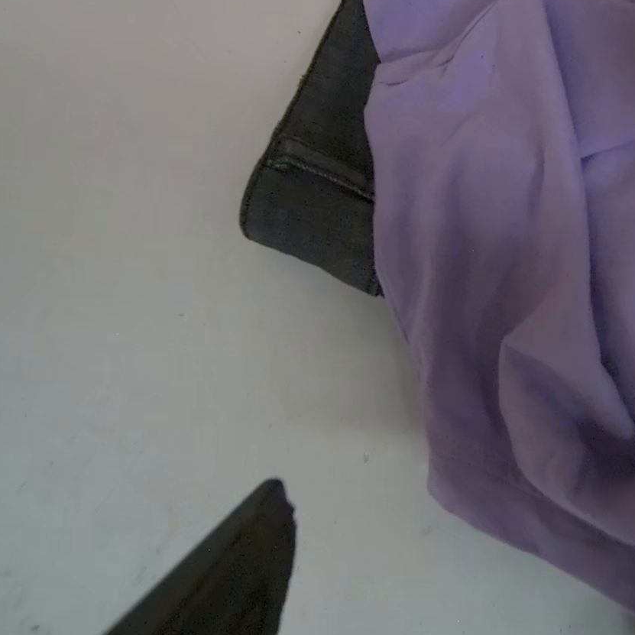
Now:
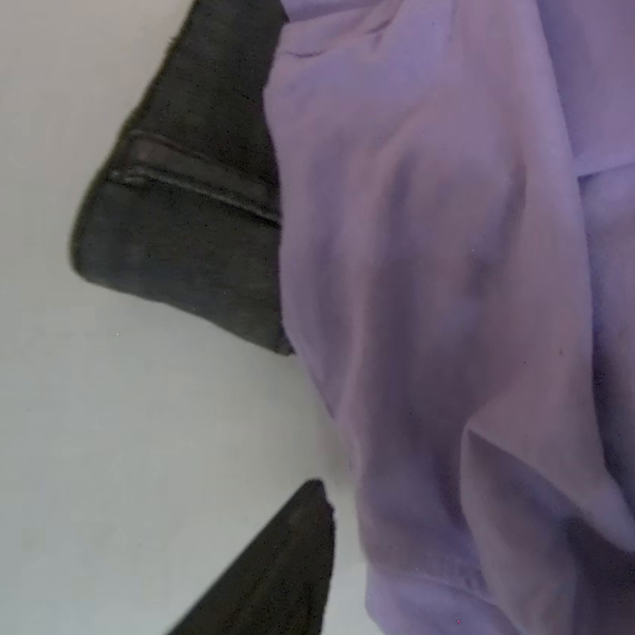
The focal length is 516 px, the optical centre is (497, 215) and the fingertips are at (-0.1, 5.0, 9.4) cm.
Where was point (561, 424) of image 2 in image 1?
[571, 336]
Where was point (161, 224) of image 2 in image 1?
[297, 196]
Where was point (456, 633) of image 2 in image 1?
[494, 507]
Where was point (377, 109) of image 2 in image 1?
[442, 118]
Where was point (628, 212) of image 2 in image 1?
[617, 180]
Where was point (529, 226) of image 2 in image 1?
[547, 193]
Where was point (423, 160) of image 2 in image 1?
[474, 151]
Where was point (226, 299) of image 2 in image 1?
[337, 250]
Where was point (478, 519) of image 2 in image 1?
[511, 410]
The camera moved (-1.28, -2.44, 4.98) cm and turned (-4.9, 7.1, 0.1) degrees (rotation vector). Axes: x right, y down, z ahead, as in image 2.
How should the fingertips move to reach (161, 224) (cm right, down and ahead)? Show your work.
Same point in image 1: (297, 196)
Lens distortion: small
Corrected for the turn = (297, 196) rotated by (4.9, -7.1, -0.1) degrees = (217, 149)
Parallax in y = 149 − 224 = -75 px
Pixels from centre = 149 − 215 = -66 px
Depth = (focal length × move down − pixels from centre × move ahead) ÷ parallax = (516 × (-2.44) − (-66) × 4.98) ÷ (-75) = (-1259.04 − (-328.68)) ÷ (-75) = -930.36 ÷ (-75) = 12.4 cm
Right of the camera = (x − centre x) × depth ÷ focal length = (161 − 497) × 12.4 ÷ 516 = -8.1 cm
Down from the camera = (y − centre y) × depth ÷ focal length = (224 − 215) × 12.4 ÷ 516 = 0.2 cm
From the fingertips = (right, down, depth) − fingertips = (-8.1, 0.2, 12.4) − (-0.1, 5.0, 9.4) = (-8.0, -4.8, 3.0) cm
Would closing now pinch that exact spot? no
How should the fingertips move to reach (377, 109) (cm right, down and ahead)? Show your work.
Same point in image 1: (442, 118)
Lens distortion: small
Corrected for the turn = (442, 118) rotated by (4.9, -7.1, -0.1) degrees = (374, 69)
Parallax in y = 69 − 109 = -40 px
Pixels from centre = 69 − 215 = -146 px
Depth = (focal length × move down − pixels from centre × move ahead) ÷ parallax = (516 × (-2.44) − (-146) × 4.98) ÷ (-40) = (-1259.04 − (-727.08)) ÷ (-40) = -531.96 ÷ (-40) = 13.3 cm
Right of the camera = (x − centre x) × depth ÷ focal length = (377 − 497) × 13.3 ÷ 516 = -3.1 cm
Down from the camera = (y − centre y) × depth ÷ focal length = (109 − 215) × 13.3 ÷ 516 = -2.7 cm
From the fingertips = (right, down, depth) − fingertips = (-3.1, -2.7, 13.3) − (-0.1, 5.0, 9.4) = (-3.0, -7.7, 3.9) cm
Would closing now pinch that exact spot? no
